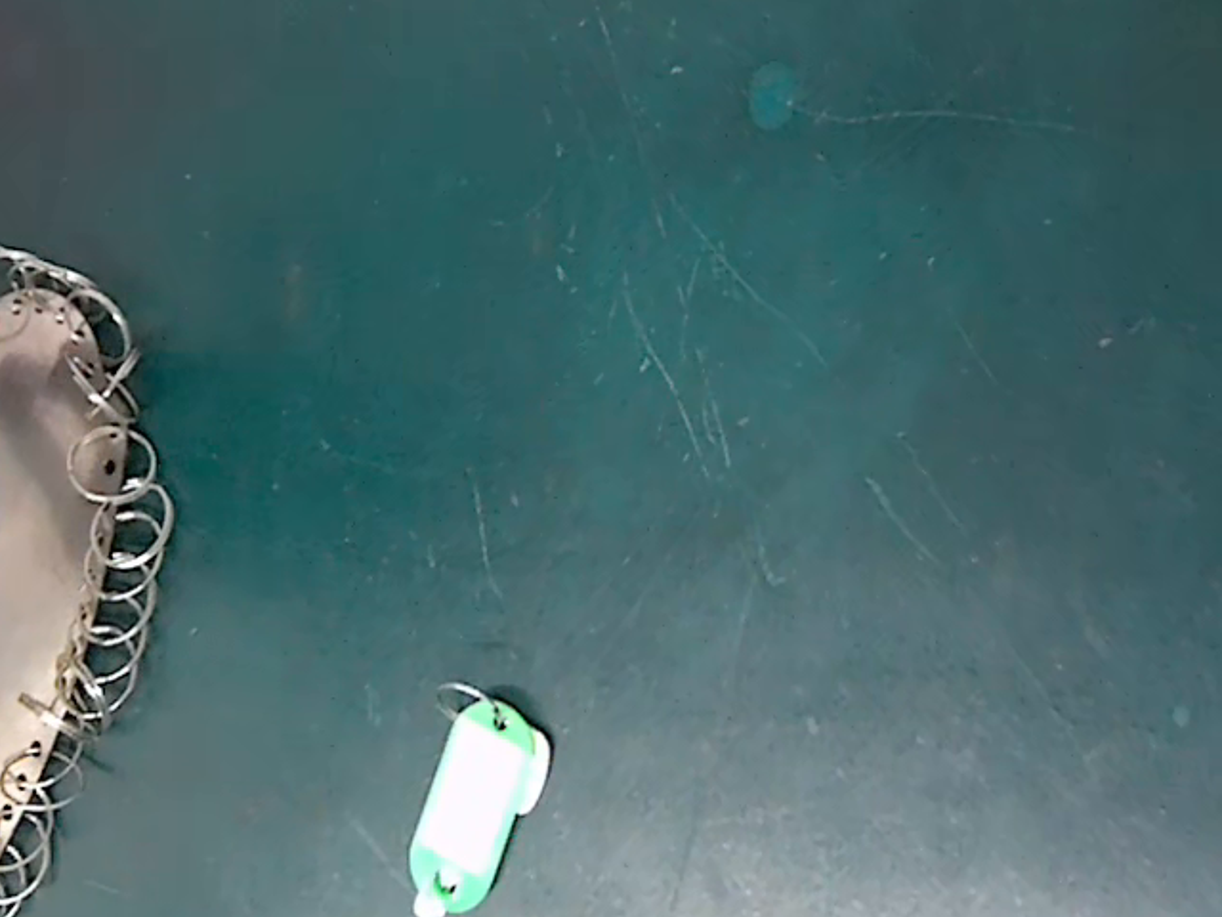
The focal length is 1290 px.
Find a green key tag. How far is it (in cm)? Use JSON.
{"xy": [491, 772], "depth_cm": 31.7}
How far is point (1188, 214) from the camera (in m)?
0.278
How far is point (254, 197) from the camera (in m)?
0.365
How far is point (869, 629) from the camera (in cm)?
29.1
